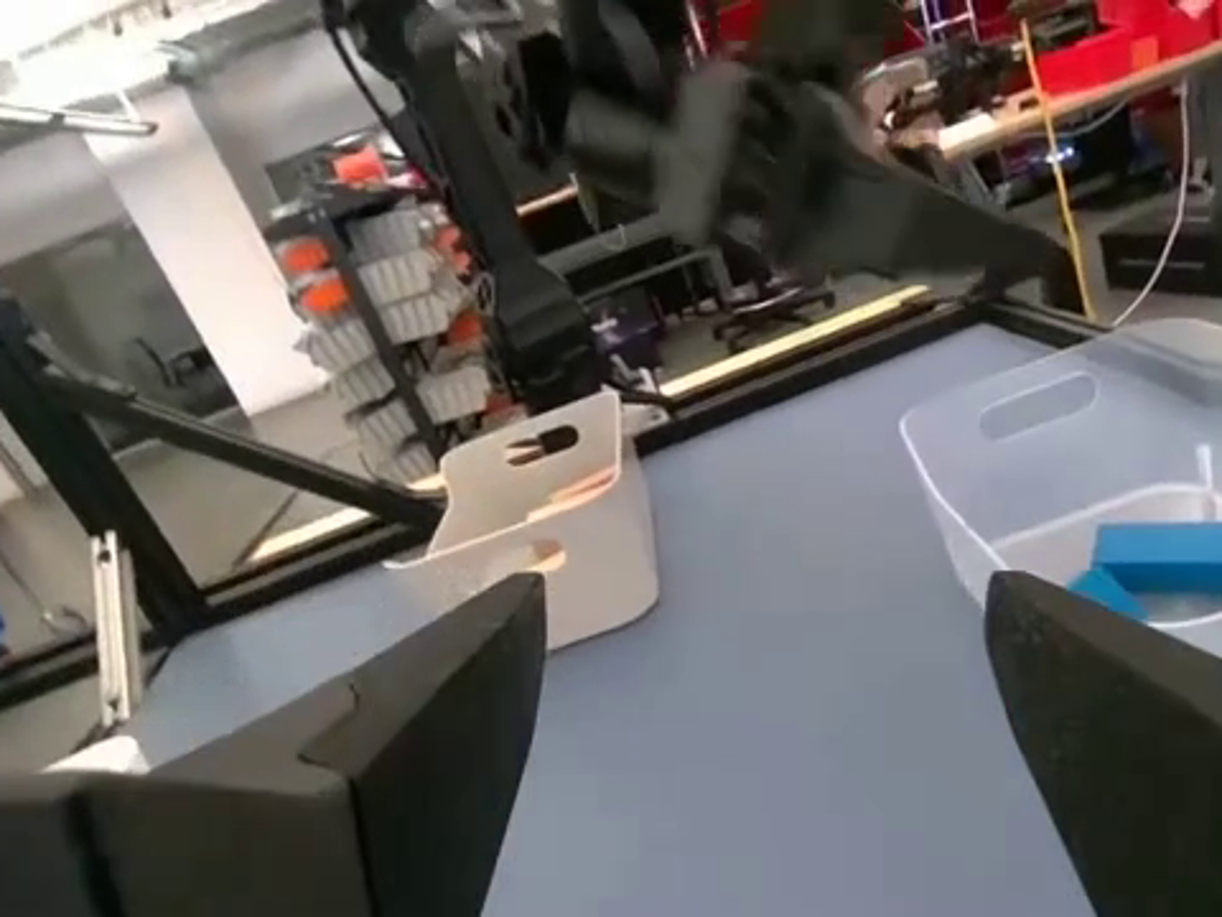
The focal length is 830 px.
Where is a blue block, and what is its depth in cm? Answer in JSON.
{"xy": [1157, 556], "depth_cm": 32.6}
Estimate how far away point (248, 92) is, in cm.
432.3
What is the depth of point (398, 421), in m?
2.644
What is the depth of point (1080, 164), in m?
3.724
